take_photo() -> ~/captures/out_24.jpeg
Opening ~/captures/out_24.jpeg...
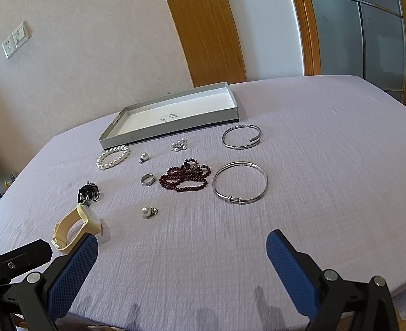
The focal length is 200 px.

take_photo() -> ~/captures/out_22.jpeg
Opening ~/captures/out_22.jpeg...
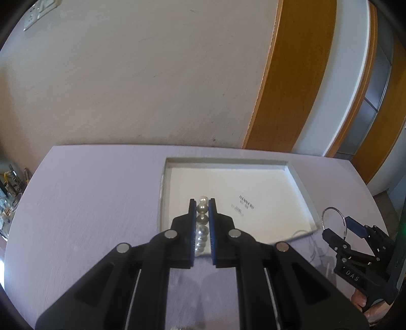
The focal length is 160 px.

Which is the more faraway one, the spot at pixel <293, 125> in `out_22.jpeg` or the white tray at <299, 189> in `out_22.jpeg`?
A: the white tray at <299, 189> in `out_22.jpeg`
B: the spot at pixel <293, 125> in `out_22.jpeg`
B
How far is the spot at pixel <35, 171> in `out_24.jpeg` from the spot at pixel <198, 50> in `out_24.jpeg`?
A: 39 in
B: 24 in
B
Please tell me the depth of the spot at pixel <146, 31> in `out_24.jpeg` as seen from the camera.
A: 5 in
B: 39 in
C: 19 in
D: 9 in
C
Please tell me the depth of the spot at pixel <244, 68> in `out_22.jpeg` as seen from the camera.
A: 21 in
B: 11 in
B
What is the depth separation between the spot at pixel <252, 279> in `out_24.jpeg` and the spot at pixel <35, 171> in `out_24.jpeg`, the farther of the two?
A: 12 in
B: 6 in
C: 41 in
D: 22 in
A
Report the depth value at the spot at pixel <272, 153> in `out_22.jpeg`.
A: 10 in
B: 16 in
B
